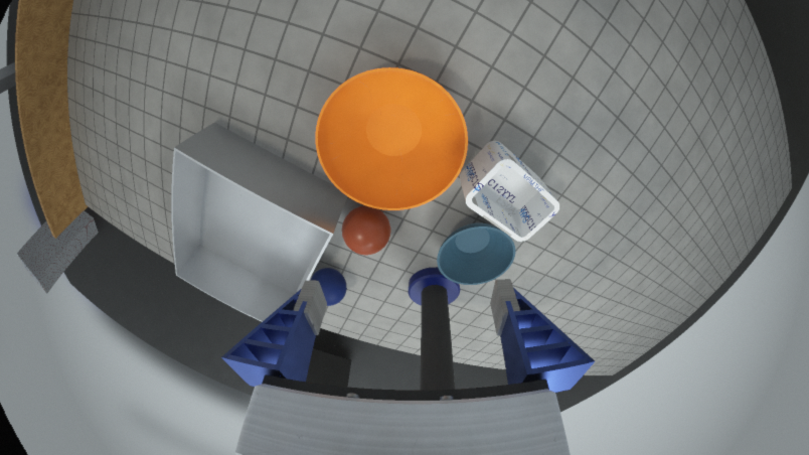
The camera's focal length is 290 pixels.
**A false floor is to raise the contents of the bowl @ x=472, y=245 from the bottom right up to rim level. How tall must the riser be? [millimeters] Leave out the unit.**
41

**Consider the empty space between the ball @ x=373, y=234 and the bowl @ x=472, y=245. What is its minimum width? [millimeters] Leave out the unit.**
69

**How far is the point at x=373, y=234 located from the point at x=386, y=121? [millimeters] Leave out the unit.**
139

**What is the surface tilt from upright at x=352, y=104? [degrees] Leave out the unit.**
49

